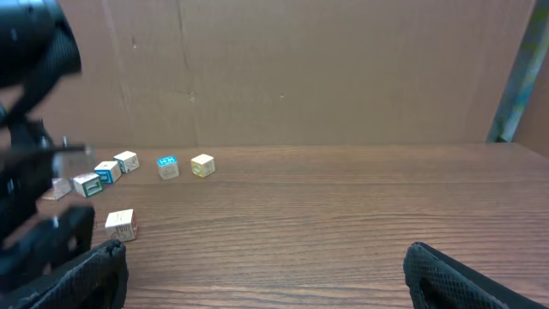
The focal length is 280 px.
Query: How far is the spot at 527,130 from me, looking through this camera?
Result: 62.2 centimetres
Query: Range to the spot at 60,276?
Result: 6.5 centimetres
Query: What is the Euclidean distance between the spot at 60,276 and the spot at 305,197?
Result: 39.6 centimetres
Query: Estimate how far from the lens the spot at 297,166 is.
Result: 54.2 centimetres
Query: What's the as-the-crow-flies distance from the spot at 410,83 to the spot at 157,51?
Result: 52.5 centimetres
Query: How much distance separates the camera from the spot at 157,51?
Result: 55.6 centimetres
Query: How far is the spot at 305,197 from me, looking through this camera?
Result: 44.6 centimetres
